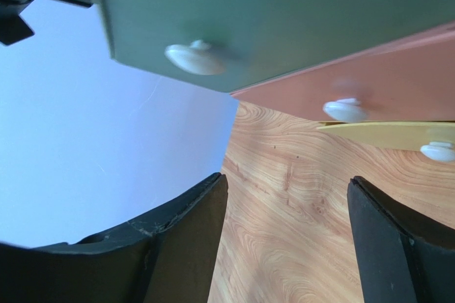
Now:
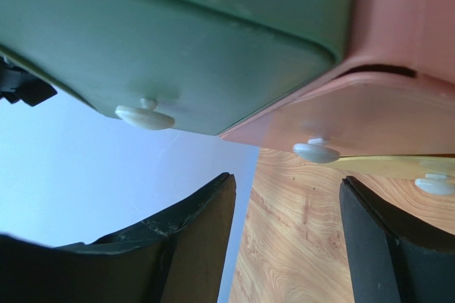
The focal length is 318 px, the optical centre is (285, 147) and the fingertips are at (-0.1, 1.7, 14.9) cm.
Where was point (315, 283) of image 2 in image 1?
[295, 245]
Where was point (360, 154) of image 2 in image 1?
[374, 119]
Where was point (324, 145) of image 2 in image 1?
[356, 105]
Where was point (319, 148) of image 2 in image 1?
[353, 107]
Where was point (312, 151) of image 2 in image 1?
[347, 110]
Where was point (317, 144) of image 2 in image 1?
[351, 103]
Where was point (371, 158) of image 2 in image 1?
[383, 123]
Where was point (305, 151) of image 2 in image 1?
[340, 109]
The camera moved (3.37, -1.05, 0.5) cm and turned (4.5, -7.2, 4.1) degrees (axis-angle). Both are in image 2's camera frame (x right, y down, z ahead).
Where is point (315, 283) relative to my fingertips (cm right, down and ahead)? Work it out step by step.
Same point in image 1: (295, 245)
Lens distortion: small
Without the rotation = (295, 245) rotated by (-4.5, 7.2, -4.1) degrees = (344, 272)
Shift in x = 344 - 315 = 29 px
Pixels from centre = 344 - 285 = 59 px
Depth = (focal length * move right - pixels from centre * move ahead) / shift = (318 * 3.37 - 59 * 0.5) / 29 = (1071.66 - 29.5) / 29 = 1042.16 / 29 = 35.9 cm
Right of the camera = (x - centre x) * depth / focal length = (315 - 285) * 35.9 / 318 = 3.4 cm
Down from the camera = (y - centre y) * depth / focal length = (283 - 147) * 35.9 / 318 = 15.4 cm
From the fingertips = (right, down, depth) - fingertips = (3.4, 15.4, 35.9) - (-0.1, 1.7, 14.9) = (3.5, 13.7, 21.0) cm
Is that point where the fingertips would close? no
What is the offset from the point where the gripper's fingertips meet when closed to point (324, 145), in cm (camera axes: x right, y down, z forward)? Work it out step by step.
Same point in image 1: (356, 105)
Lens distortion: small
Without the rotation = (356, 105) rotated by (-4.5, 7.2, -4.1) degrees = (396, 123)
Shift in x = 396 - 324 = 72 px
Pixels from centre = 396 - 285 = 111 px
Depth = (focal length * move right - pixels from centre * move ahead) / shift = (318 * 3.37 - 111 * 0.5) / 72 = (1071.66 - 55.5) / 72 = 1016.16 / 72 = 14.1 cm
Right of the camera = (x - centre x) * depth / focal length = (324 - 285) * 14.1 / 318 = 1.7 cm
Down from the camera = (y - centre y) * depth / focal length = (145 - 147) * 14.1 / 318 = -0.1 cm
From the fingertips = (right, down, depth) - fingertips = (1.7, -0.1, 14.1) - (-0.1, 1.7, 14.9) = (1.8, -1.8, -0.8) cm
Is that point where the fingertips would close? no
